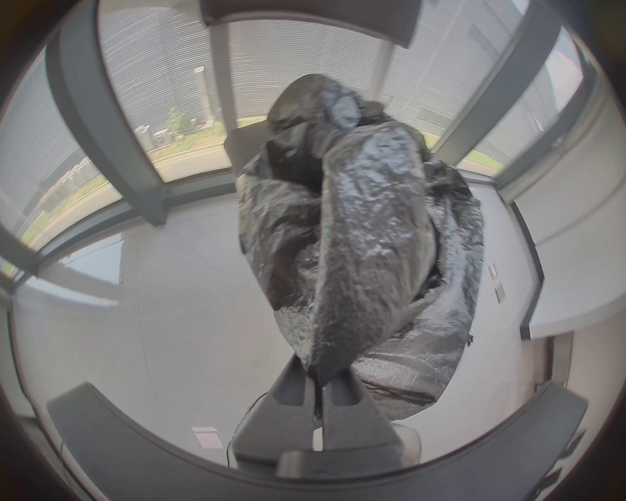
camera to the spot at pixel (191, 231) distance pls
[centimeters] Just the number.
57.2
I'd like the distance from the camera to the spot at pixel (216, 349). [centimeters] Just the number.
45.2
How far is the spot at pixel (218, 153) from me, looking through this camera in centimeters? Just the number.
56.6
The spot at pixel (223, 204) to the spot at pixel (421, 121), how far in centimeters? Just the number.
101.2
